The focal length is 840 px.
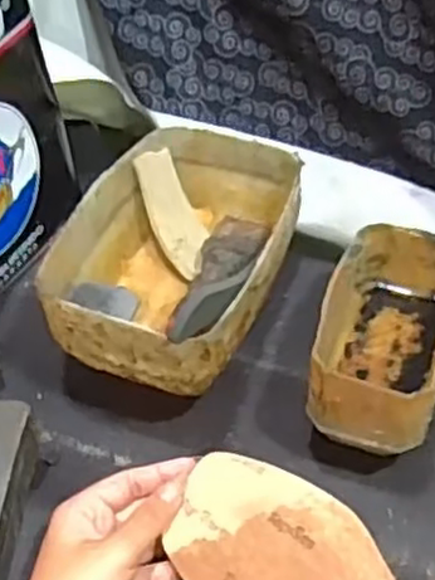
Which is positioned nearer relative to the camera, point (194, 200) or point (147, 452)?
point (147, 452)

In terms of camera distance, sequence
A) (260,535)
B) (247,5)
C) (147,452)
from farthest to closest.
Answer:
(247,5), (147,452), (260,535)

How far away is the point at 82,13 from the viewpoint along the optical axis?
0.75m

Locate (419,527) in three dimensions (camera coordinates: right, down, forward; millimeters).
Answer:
(119, 140, 487)

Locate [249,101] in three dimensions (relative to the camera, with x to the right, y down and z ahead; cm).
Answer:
(2.8, -16.1, 74.6)

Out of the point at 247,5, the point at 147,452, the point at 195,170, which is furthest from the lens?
the point at 247,5

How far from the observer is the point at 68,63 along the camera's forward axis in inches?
28.49

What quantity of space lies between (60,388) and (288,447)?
6.30 inches

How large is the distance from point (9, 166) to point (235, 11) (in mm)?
273

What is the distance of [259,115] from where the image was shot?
2.462ft

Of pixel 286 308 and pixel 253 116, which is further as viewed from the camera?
pixel 253 116

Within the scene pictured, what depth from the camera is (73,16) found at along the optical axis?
0.74 metres

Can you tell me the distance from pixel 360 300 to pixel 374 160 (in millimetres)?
207

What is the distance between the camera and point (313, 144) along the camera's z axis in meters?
0.74

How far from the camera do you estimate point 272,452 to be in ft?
1.73

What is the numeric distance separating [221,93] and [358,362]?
32.6 cm

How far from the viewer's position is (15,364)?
58.1cm

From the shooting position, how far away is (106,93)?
2.560ft

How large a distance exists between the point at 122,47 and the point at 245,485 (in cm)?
42.7

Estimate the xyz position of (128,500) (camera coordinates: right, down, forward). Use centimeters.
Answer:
(-4.7, 11.1, 43.9)

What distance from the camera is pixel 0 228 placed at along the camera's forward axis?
0.56m

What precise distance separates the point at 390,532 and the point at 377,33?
0.37 metres
